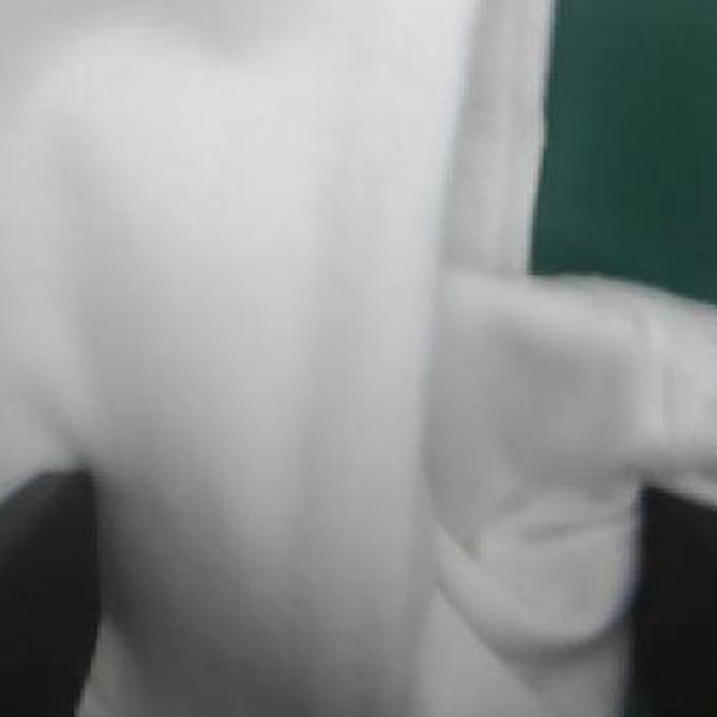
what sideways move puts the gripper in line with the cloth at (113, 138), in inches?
Left 1.1 inches.
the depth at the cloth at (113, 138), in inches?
4.6 inches.
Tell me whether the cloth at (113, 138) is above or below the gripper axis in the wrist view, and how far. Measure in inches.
Up 1.8 inches.
